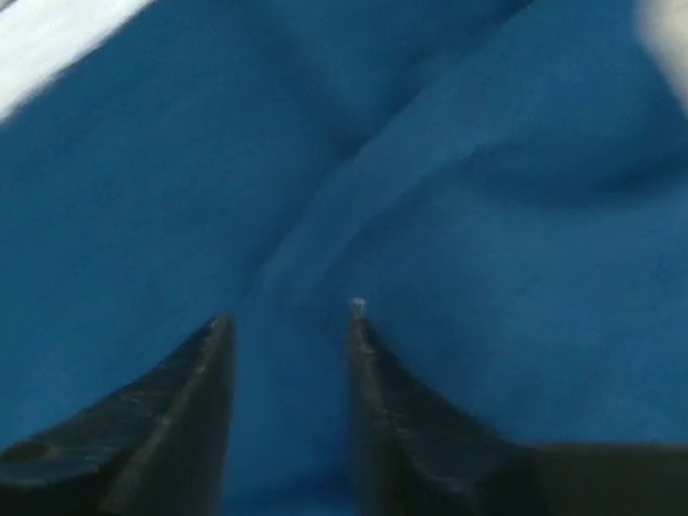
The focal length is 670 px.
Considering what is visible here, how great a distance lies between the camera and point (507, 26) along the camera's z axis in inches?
6.96

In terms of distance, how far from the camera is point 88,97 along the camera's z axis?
0.171m

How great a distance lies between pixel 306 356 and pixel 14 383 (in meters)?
0.087

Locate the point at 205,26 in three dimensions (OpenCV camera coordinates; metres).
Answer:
(-0.036, -0.060, 0.170)

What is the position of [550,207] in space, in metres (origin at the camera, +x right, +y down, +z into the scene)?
(0.060, -0.015, 0.196)

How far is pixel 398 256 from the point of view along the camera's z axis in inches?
7.72

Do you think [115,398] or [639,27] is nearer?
[115,398]

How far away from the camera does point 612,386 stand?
8.50 inches

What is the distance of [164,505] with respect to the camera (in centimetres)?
7.7

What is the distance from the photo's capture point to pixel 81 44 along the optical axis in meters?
0.167

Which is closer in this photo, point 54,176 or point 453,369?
point 54,176

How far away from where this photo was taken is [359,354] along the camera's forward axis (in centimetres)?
11.8

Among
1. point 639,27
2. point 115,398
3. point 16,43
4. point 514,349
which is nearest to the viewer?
point 115,398

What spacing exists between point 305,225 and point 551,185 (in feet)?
0.236

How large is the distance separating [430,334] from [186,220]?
3.15 inches

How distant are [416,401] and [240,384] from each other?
116mm

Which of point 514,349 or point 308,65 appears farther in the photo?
point 514,349

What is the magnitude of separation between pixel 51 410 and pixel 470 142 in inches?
5.77

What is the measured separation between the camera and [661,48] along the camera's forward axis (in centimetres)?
19.2

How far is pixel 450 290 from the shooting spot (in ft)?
0.657

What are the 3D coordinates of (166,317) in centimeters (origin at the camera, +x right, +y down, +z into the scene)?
(-5.2, 1.7, 19.3)

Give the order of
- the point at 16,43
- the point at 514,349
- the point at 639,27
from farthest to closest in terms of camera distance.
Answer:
1. the point at 514,349
2. the point at 639,27
3. the point at 16,43
